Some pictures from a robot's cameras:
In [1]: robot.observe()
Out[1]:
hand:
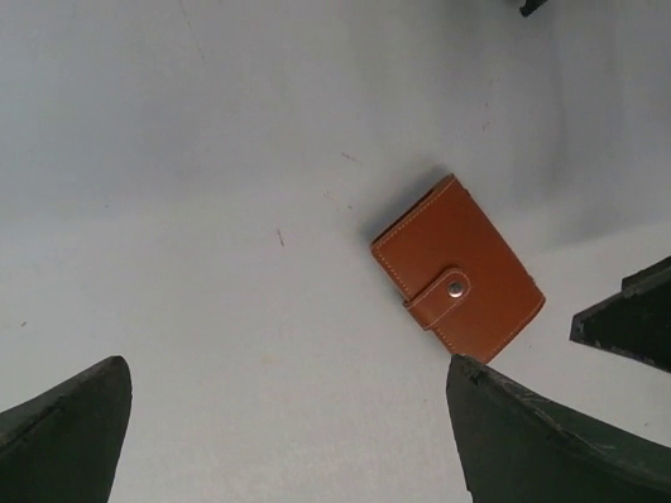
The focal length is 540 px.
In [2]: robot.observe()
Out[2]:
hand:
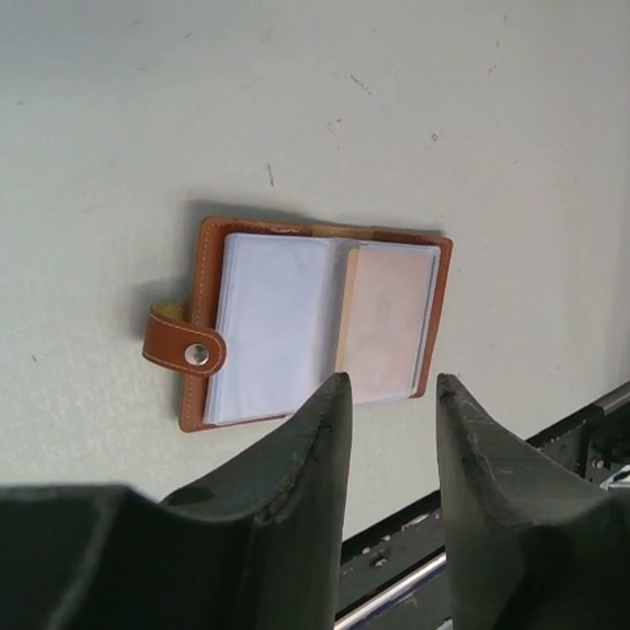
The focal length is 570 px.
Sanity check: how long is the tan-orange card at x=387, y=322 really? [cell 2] 94 mm.
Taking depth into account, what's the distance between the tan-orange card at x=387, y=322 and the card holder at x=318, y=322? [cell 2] 47 mm.
